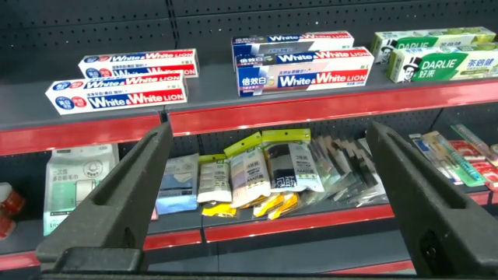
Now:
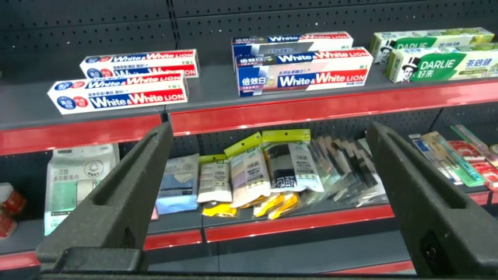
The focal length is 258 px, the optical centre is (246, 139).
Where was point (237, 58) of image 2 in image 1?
[237, 58]
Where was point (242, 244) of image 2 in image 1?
[242, 244]
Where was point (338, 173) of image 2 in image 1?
[338, 172]
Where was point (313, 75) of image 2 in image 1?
[314, 74]
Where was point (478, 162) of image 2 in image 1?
[478, 161]
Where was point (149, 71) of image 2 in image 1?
[148, 70]
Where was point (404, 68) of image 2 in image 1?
[405, 67]
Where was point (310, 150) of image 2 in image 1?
[311, 150]
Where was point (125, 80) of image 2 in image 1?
[124, 80]
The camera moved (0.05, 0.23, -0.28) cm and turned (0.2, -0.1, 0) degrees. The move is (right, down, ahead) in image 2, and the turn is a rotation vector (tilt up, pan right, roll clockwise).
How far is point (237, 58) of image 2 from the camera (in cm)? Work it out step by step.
Match in image 1: (237, 58)
Lens distortion: small
With the camera's turn undone = (237, 58) rotated by (-0.2, 0.1, 0) degrees = (237, 59)
Shift in y = 59 - 58 = 1 px, too small to triangulate
Estimated depth ~ 43.2 cm
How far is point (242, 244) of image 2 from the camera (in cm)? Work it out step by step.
Match in image 1: (242, 244)
Lens distortion: small
With the camera's turn undone = (242, 244) rotated by (-0.2, 0.1, 0) degrees = (242, 245)
Shift in y = 245 - 244 = 1 px, too small to triangulate
Estimated depth ~ 101.8 cm
